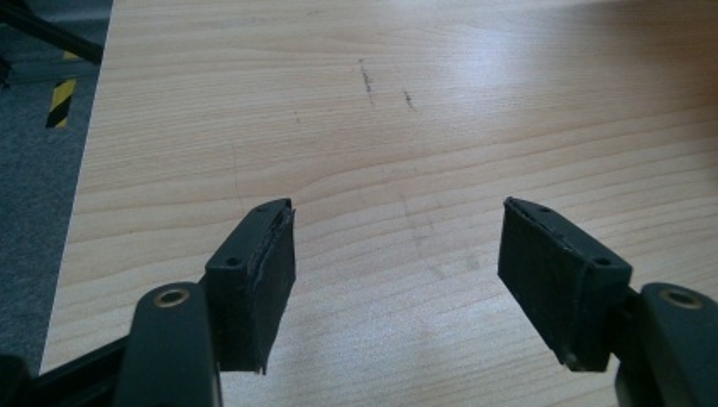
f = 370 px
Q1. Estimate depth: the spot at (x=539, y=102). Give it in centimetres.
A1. Maybe 22 cm.

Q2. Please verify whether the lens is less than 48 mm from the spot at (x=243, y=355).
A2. no

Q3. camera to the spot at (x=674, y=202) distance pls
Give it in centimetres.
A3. It's about 19 cm away.

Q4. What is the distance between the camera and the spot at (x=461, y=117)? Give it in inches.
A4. 8 in.

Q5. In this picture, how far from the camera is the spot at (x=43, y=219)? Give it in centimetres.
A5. That's 92 cm.

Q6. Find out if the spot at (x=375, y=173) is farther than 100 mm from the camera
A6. yes

